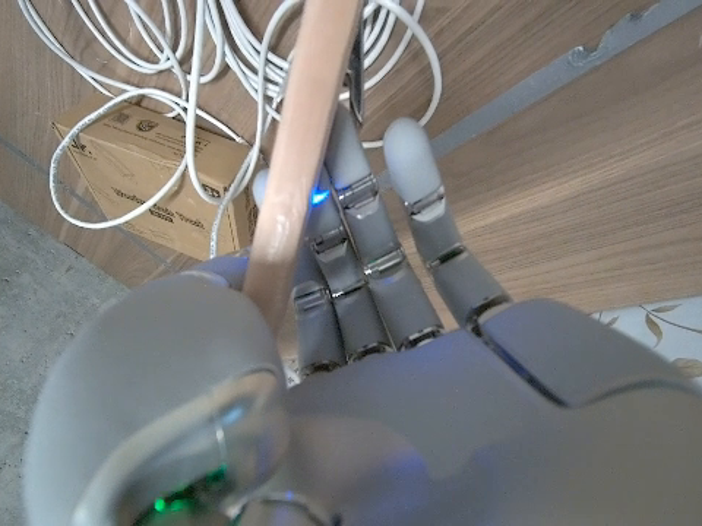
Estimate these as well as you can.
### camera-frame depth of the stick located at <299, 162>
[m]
0.089m.

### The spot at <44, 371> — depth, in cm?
60.3cm.

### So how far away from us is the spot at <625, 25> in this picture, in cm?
22.5cm.

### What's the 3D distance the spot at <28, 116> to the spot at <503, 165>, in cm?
60.8cm.

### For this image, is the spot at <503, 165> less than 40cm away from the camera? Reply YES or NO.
YES.

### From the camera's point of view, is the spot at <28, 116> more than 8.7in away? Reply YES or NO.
YES.

